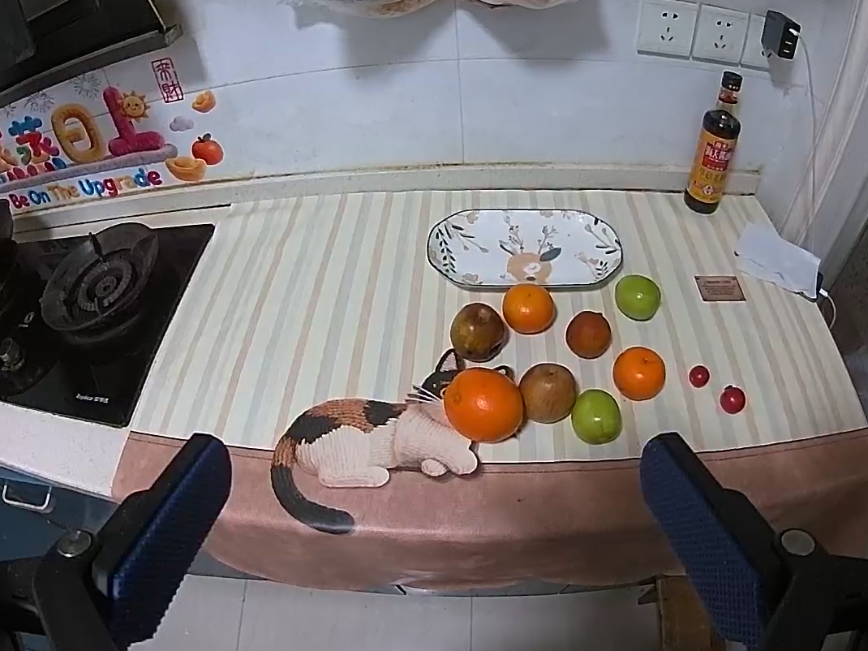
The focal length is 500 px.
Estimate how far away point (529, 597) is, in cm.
100.5
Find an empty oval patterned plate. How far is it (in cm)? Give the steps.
Location: (464, 246)
Edges: (426, 250), (623, 250)
Size in the image = 623 − 426 = 197 px
Physical size ≈ 27.8 cm
Depth = focal length × physical size / size in the image = 500 × 27.8 / 197 = 70.6 cm
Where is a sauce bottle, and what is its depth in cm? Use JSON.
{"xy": [715, 144], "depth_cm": 64.1}
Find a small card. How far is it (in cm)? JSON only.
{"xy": [719, 286], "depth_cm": 62.8}
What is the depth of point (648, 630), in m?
0.914
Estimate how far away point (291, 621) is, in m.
0.979
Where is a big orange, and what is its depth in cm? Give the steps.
Location: (484, 404)
Edges: (445, 411), (523, 398)
Size in the image = √((523 − 445)² + (411 − 398)²) = 79 px
Physical size ≈ 8.0 cm
Depth = focal length × physical size / size in the image = 500 × 8.0 / 79 = 50.6 cm
